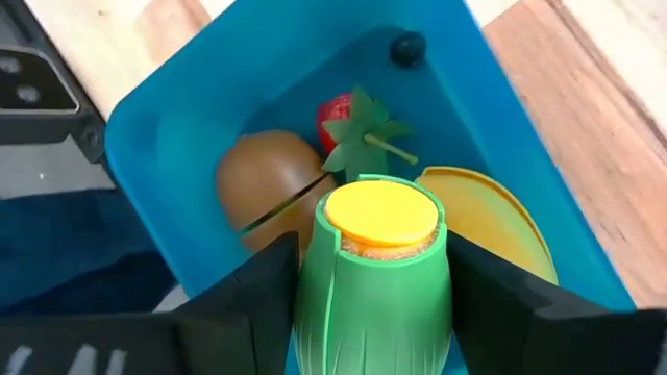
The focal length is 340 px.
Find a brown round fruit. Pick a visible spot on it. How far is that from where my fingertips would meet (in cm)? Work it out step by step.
Where the fingertips would meet: pixel (371, 245), depth ≈ 10.9 cm
Brown round fruit: pixel (265, 188), depth ≈ 13.4 cm
Ahead = object depth - fingertip depth = 13.4 - 10.9 = 2.5 cm
Right of the fingertips ≈ -4.0 cm
Down from the fingertips ≈ -1.8 cm
Distance = √(ahead² + right² + down²) = √(2.5² + (-4.0)² + (-1.8)²) = 5.0 cm
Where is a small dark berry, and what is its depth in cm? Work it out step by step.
Location: (405, 47)
Edges: (390, 50), (424, 50)
Span in pixels = 424 - 390 = 34 px
Real span ≈ 1.5 cm
Distance = focal length · real span / span in pixels = 340 · 1.5 / 34 = 15.0 cm
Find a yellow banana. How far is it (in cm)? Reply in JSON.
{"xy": [490, 225], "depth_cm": 12.5}
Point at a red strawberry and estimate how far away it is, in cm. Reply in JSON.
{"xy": [339, 115], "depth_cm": 13.4}
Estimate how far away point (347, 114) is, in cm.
13.4
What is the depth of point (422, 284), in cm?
7.5
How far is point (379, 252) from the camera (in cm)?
7.4
